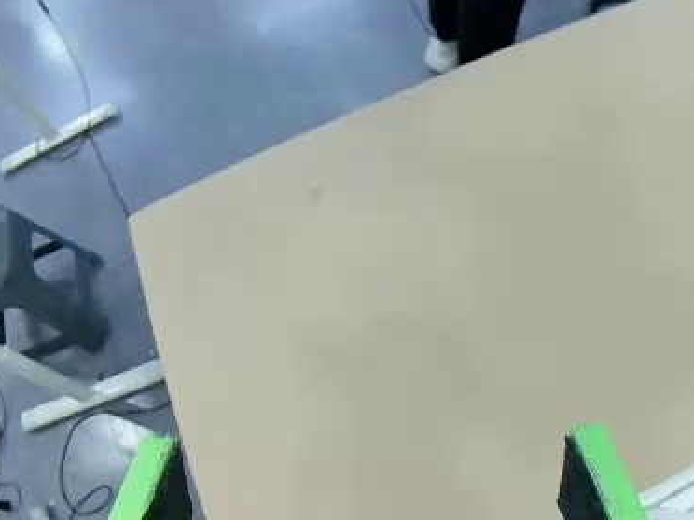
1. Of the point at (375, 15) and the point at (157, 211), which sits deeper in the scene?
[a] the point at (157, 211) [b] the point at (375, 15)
[b]
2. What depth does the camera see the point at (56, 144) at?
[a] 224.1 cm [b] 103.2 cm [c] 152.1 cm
[a]
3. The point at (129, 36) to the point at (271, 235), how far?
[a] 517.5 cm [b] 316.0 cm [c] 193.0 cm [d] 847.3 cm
[c]
